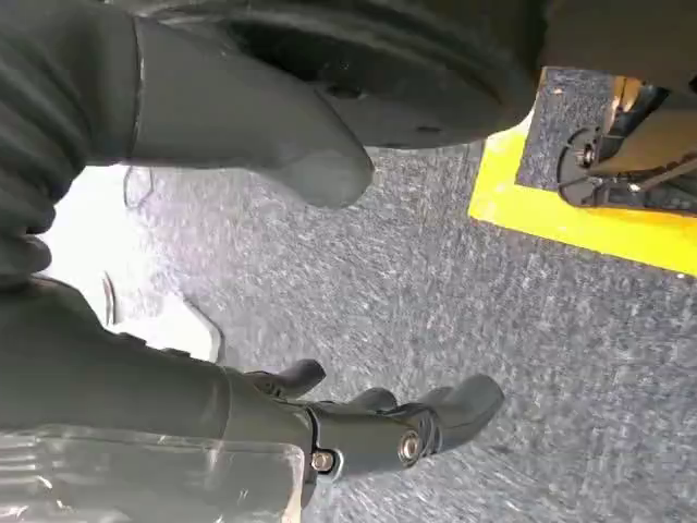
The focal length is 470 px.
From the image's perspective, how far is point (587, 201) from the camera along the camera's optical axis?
1.826ft

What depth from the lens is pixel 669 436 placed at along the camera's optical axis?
0.479 metres

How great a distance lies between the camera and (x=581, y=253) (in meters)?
0.562

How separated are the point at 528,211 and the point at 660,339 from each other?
0.221 metres

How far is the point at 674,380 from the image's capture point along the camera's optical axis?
478mm

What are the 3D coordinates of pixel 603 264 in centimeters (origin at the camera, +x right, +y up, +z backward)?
(30.3, -0.3, -54.0)

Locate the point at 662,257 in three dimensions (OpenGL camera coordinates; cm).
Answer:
(34.5, 0.4, -49.5)

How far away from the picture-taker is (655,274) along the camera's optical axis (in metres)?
0.499

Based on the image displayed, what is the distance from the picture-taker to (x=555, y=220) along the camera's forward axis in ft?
1.931

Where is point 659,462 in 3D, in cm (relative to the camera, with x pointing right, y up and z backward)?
(33.5, -21.7, -48.4)

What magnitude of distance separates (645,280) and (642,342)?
0.228 ft

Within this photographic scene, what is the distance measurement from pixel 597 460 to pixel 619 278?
0.705ft

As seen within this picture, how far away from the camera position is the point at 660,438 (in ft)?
1.588

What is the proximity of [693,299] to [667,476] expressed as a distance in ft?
0.628

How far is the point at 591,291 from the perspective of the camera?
0.549 metres

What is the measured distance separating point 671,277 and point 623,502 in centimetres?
25.9

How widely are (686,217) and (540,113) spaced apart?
22.5 centimetres

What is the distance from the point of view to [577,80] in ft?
1.894
